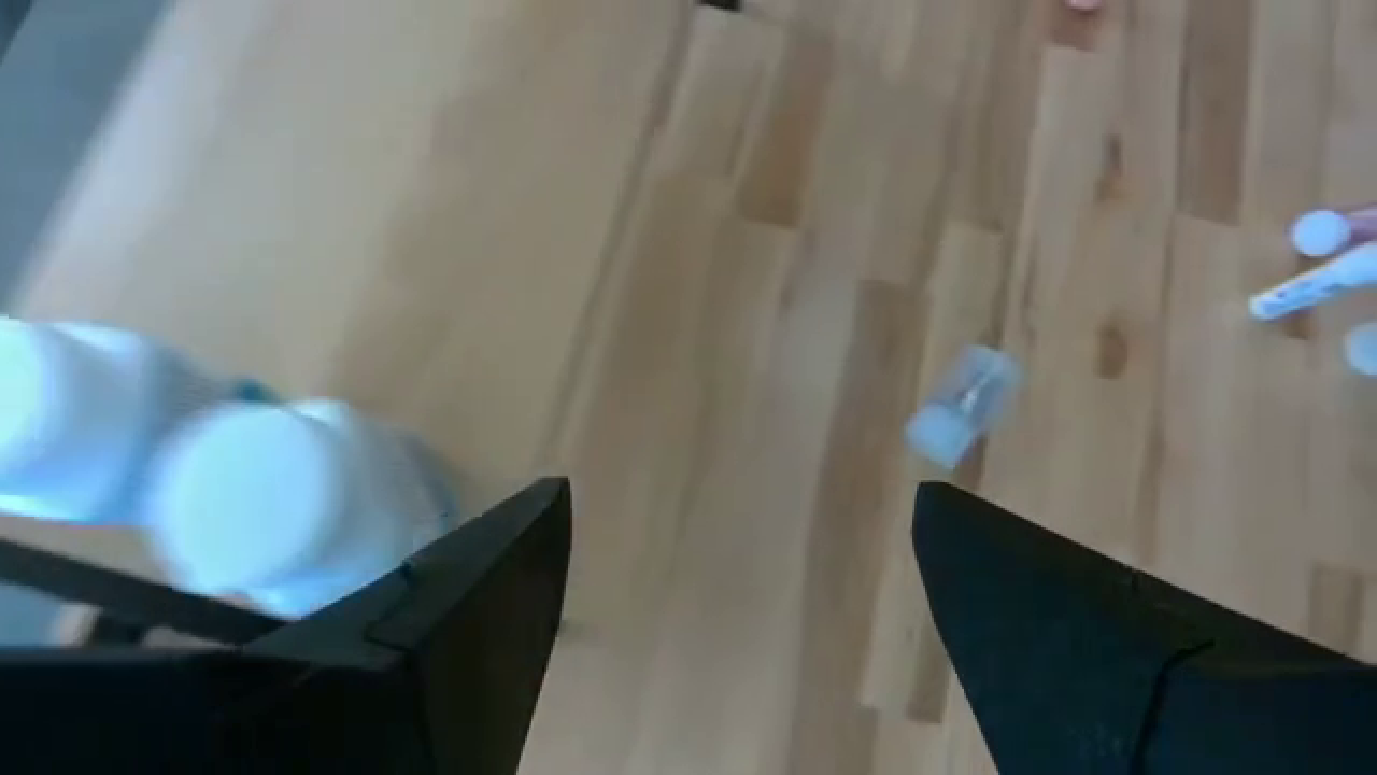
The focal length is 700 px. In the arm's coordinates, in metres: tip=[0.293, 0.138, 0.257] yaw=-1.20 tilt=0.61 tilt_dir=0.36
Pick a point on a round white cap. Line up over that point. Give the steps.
Round white cap: at (250, 485)
Spot straight below the gripper: (711, 564)
Offset right in the image ≈ -0.101 m
Offset up in the image ≈ 0.009 m
Image right, in the arm's axes = (cos(yaw), sin(yaw)) = (cos(-1.20), sin(-1.20)) = (0.362, -0.932)
Image up, in the arm's axes = (-sin(yaw), cos(yaw)) = (0.932, 0.362)
Move = offset right × image right + offset up × image up = -0.101 × (0.362, -0.932) + 0.009 × (0.932, 0.362) = (-0.028, 0.097) m
Goal = tip + move = (0.293, 0.138) + (-0.028, 0.097) = (0.265, 0.235) m
Distance to move = √((-0.028)² + 0.097²) = 0.101 m
Lined up already (within 0.02 m)? 0.101 ≥ 0.02, so no
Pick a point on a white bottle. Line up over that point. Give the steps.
White bottle: at (297, 496)
Spot straight below the gripper: (711, 564)
Offset right in the image ≈ -0.092 m
Offset up in the image ≈ 0.007 m
Image right, in the arm's axes = (cos(yaw), sin(yaw)) = (cos(-1.20), sin(-1.20)) = (0.362, -0.932)
Image up, in the arm's axes = (-sin(yaw), cos(yaw)) = (0.932, 0.362)
Move = offset right × image right + offset up × image up = -0.092 × (0.362, -0.932) + 0.007 × (0.932, 0.362) = (-0.027, 0.088) m
Goal = tip + move = (0.293, 0.138) + (-0.027, 0.088) = (0.266, 0.226) m
Distance to move = √((-0.027)² + 0.088²) = 0.092 m
Lined up already (within 0.02 m)? 0.092 ≥ 0.02, so no
